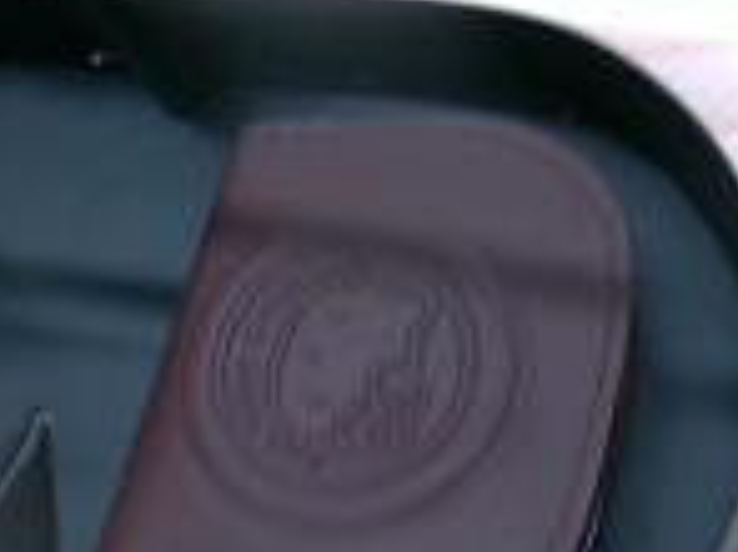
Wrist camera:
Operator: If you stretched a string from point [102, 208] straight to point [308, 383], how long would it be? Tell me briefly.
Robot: approx 9.5cm
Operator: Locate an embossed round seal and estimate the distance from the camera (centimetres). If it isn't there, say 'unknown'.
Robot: [379, 429], 18.4cm
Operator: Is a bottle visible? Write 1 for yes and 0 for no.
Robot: 0
